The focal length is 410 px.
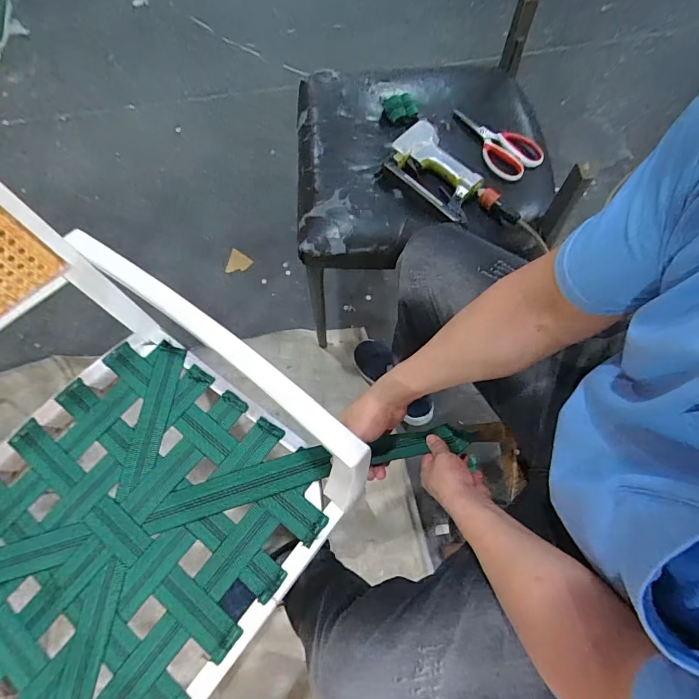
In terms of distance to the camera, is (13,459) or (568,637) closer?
(568,637)

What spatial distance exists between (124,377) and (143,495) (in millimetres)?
186

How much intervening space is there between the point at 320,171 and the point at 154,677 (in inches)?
31.19

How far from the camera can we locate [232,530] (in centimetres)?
56.4

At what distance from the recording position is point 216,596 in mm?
535

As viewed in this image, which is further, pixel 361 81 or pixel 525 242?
pixel 361 81

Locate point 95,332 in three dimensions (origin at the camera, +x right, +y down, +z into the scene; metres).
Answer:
(-0.769, -0.051, 1.231)

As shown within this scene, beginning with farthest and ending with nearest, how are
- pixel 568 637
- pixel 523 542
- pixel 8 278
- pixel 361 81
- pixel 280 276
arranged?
pixel 280 276
pixel 361 81
pixel 8 278
pixel 523 542
pixel 568 637

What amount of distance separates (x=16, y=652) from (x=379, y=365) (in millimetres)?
780

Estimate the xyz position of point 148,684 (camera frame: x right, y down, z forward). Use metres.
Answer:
(-0.247, 0.412, 0.500)

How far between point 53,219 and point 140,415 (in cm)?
102.6

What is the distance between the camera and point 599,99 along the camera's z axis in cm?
134.7

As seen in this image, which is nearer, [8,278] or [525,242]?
[8,278]

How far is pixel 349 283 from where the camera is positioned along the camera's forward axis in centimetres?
113.0

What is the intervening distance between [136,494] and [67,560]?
117 millimetres

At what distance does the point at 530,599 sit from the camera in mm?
354

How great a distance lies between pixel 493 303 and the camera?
17.99 inches

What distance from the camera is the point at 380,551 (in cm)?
93.7

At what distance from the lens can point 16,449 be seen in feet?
2.034

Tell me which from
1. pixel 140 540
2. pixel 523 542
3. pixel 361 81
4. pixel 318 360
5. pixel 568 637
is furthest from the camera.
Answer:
pixel 318 360

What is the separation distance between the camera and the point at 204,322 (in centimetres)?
47.3

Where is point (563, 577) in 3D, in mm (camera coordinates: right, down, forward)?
(191, 203, 362)

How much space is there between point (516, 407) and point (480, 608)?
0.780 ft
